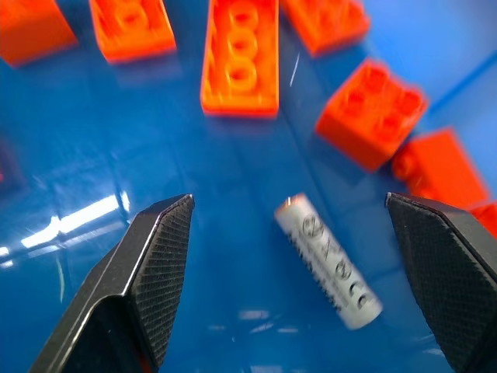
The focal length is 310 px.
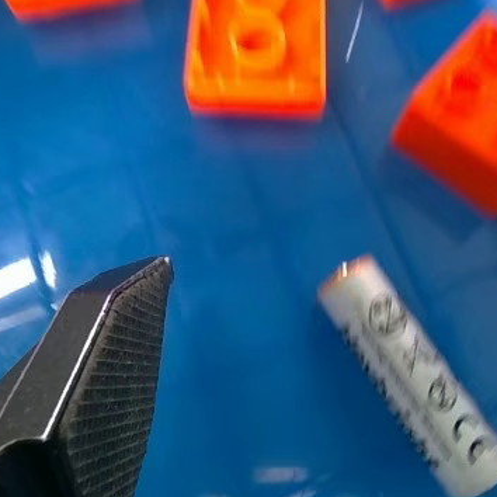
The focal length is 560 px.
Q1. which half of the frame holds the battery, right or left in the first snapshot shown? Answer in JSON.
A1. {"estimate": "right"}

